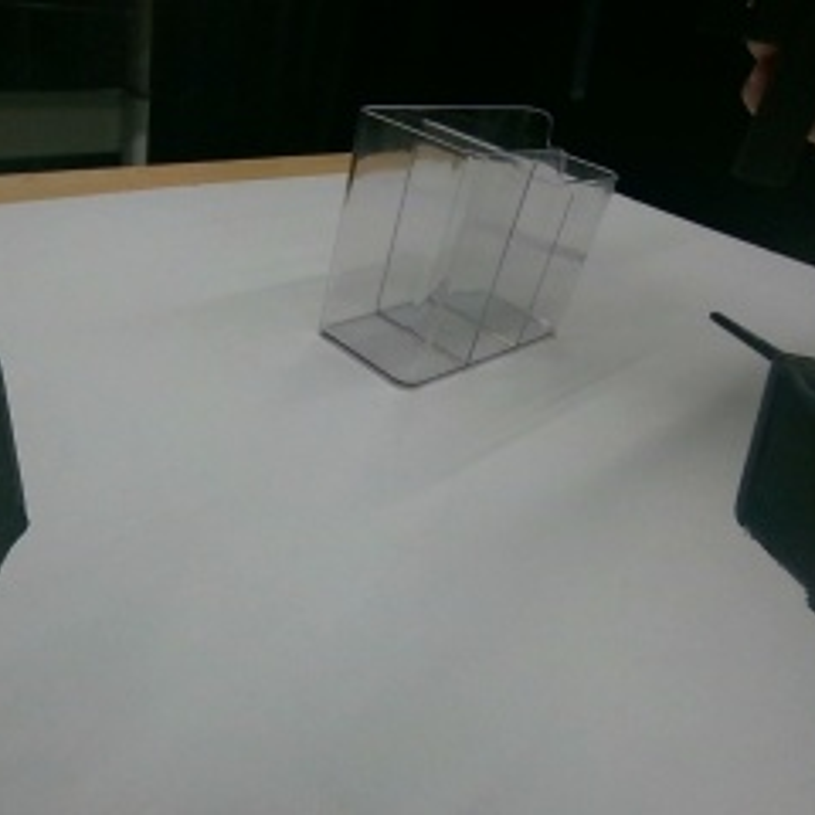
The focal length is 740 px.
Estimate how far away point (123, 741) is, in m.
0.17
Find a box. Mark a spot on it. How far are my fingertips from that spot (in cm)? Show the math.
Where the fingertips would meet: at (362, 375), depth: about 10.8 cm
Box: at (460, 246), depth: about 29.4 cm
Ahead = object depth - fingertip depth = 29.4 - 10.8 = 18.6 cm
Right of the fingertips: about 4.7 cm
Down from the fingertips: about -6.0 cm
Straight-line distance = sqrt(ahead^2 + right^2 + down^2) = sqrt(18.6^2 + 4.7^2 + (-6.0)^2) = 20.1 cm
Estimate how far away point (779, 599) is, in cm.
24.6
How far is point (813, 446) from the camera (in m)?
0.07
